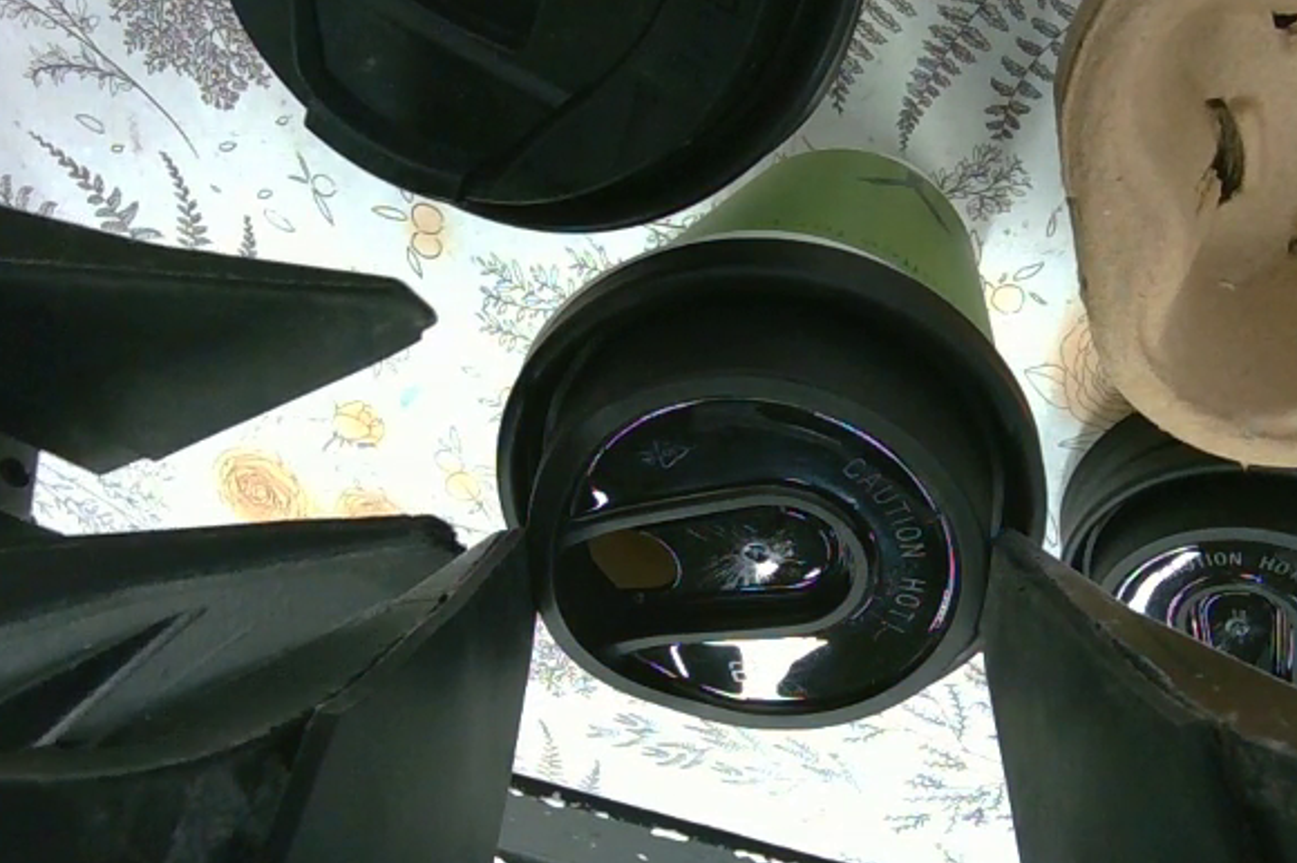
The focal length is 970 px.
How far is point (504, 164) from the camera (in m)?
0.12
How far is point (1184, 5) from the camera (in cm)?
15.2
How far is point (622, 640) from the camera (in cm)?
15.0
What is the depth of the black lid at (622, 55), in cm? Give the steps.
Actual span ≈ 7.2 cm
Edge pixels: (264, 55), (839, 55)
Span in pixels = 839 − 264 = 575 px
Depth = focal length × actual span ÷ span in pixels = 970 × 7.2 ÷ 575 = 12.1 cm
